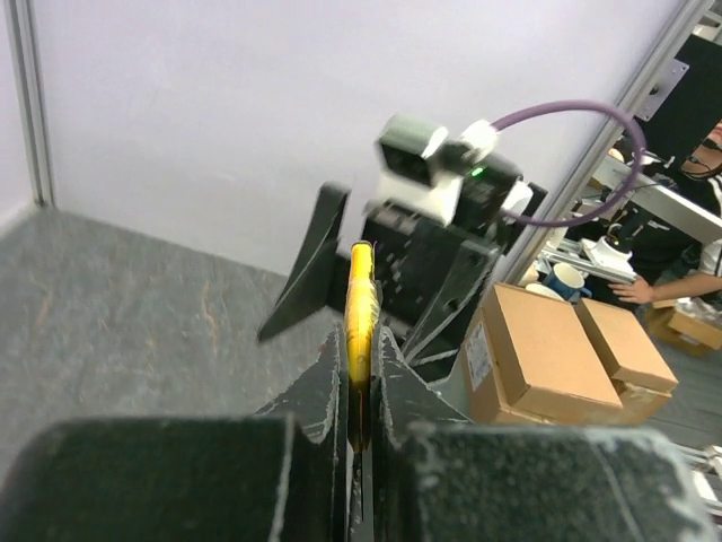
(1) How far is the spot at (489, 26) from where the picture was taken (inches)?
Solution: 28.0 inches
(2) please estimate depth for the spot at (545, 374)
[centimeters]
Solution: 73.0 centimeters
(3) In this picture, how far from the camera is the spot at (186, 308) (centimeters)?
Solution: 82.0 centimeters
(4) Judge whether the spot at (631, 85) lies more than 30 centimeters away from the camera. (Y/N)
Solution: Y
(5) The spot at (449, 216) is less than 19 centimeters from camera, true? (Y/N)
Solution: N
